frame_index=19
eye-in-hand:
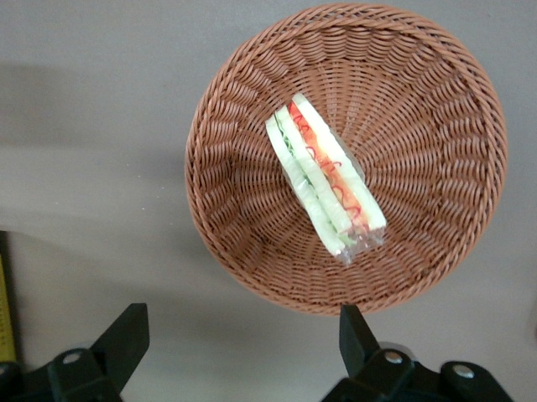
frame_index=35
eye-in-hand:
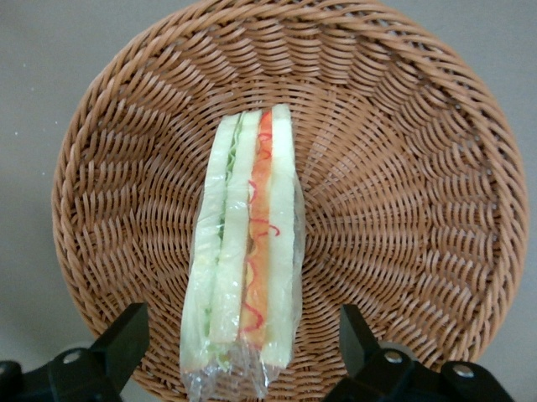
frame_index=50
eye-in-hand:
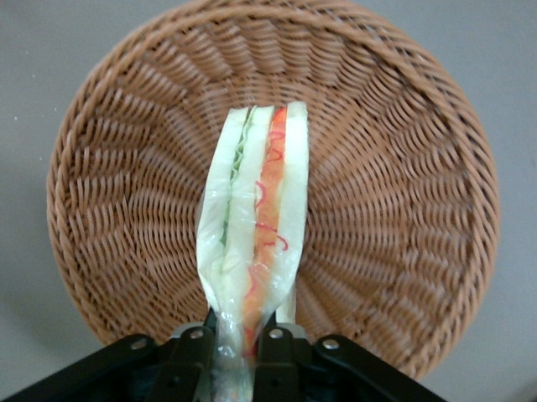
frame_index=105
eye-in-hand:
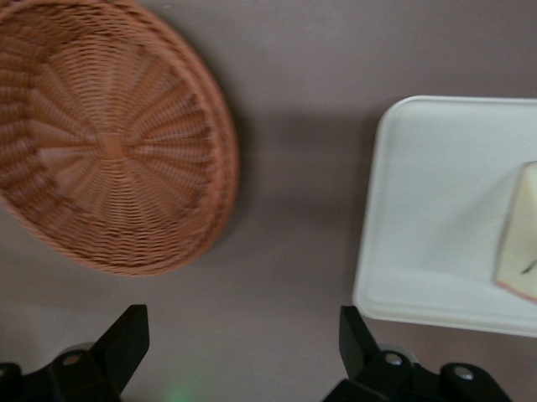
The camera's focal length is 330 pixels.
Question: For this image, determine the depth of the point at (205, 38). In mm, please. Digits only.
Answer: 315

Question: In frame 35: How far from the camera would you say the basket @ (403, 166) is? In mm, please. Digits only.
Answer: 225

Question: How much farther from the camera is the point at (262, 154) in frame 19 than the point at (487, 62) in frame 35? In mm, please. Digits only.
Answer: 119

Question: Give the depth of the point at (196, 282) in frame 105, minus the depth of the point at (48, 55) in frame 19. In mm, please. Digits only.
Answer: 108

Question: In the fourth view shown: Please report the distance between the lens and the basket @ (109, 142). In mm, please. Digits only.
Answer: 367

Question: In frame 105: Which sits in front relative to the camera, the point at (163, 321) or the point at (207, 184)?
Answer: point at (207, 184)

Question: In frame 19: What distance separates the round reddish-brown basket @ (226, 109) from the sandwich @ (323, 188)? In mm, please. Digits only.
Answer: 122

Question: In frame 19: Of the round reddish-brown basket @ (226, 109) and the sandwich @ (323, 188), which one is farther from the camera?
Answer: round reddish-brown basket

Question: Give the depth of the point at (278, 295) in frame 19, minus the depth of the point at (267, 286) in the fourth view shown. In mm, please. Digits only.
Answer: -83

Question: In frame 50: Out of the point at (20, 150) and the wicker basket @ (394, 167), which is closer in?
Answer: wicker basket @ (394, 167)

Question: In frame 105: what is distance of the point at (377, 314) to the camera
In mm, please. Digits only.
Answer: 408

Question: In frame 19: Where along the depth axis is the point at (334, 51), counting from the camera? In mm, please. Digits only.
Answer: 299

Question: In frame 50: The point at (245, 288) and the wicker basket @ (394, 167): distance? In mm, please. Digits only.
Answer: 154

